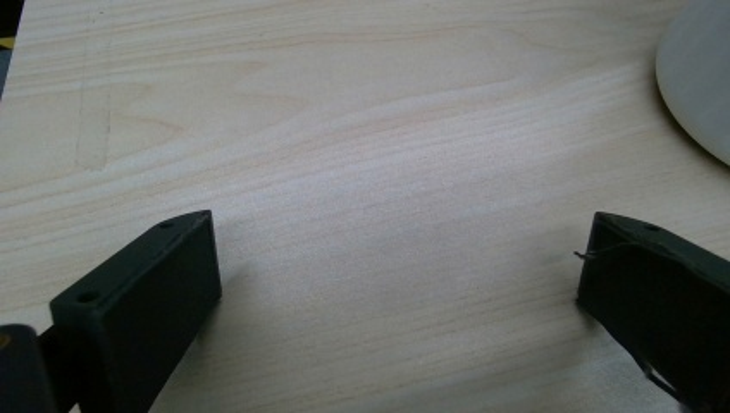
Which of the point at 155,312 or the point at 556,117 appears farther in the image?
the point at 556,117

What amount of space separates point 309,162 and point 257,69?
0.05 meters

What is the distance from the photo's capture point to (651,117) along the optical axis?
128 mm

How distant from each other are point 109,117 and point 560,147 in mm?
152

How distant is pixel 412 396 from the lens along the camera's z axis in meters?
0.09

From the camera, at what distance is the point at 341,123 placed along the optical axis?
0.13 metres

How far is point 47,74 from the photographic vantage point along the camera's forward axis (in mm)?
136

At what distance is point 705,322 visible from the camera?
0.06 meters

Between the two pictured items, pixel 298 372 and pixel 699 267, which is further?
pixel 298 372

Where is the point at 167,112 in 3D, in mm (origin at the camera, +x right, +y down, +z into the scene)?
(-68, -32, 128)

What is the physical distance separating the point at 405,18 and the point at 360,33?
2.0 centimetres

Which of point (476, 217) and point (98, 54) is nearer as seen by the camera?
point (476, 217)

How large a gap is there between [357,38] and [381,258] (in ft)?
0.30

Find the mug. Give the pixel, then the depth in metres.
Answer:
(698, 78), 0.124 metres

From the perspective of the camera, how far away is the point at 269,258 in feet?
0.34

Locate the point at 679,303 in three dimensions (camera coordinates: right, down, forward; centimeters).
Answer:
(5.5, 1.7, 6.4)

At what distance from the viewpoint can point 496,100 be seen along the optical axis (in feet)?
0.43

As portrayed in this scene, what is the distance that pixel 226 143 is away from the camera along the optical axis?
4.81 inches
